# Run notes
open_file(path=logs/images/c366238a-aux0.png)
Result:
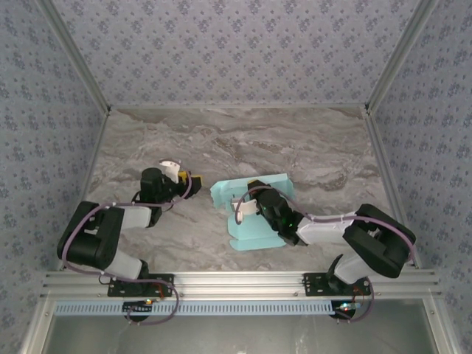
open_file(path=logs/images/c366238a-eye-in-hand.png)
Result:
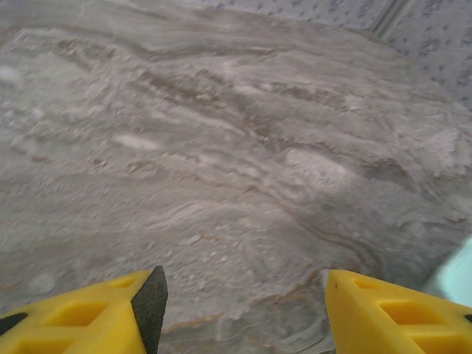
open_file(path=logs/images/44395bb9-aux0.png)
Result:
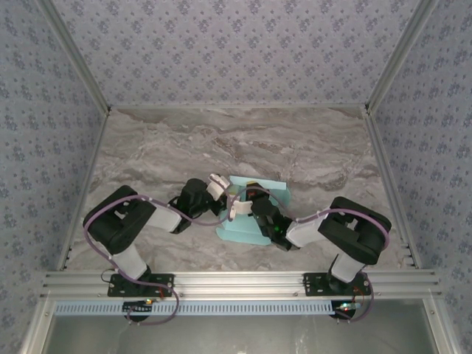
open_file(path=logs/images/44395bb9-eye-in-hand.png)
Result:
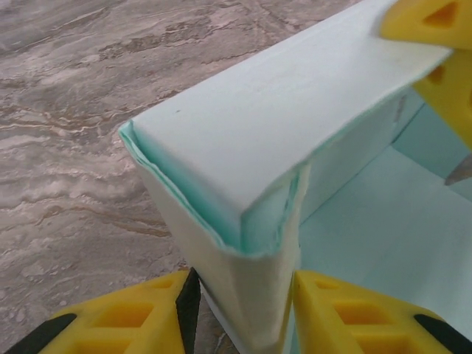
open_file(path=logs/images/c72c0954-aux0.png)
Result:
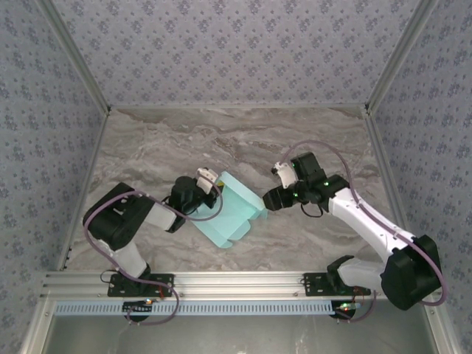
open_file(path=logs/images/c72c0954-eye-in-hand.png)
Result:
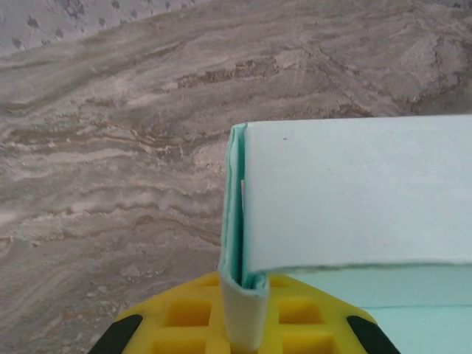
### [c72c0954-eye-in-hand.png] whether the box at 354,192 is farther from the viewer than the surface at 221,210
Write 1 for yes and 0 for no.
0

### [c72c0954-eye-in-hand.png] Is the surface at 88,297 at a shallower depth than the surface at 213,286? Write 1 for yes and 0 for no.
0

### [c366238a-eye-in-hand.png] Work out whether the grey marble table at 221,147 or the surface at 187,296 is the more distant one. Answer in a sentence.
The grey marble table at 221,147 is the farther one.

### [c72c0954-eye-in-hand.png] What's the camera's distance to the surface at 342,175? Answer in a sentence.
It's 0.051 metres away.

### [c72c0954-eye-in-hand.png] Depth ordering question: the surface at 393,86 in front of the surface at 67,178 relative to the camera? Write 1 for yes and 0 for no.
0

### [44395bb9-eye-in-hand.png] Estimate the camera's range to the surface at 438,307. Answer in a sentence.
It's roughly 0.129 metres from the lens.

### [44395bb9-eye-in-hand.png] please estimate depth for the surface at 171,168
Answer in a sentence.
I'd say 0.062 metres.

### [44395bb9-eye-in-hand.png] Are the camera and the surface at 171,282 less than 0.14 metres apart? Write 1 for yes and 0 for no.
1

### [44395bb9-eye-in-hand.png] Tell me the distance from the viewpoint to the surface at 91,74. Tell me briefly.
0.248 metres or so.

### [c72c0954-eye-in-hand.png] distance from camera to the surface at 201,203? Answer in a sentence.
It's 0.192 metres away.

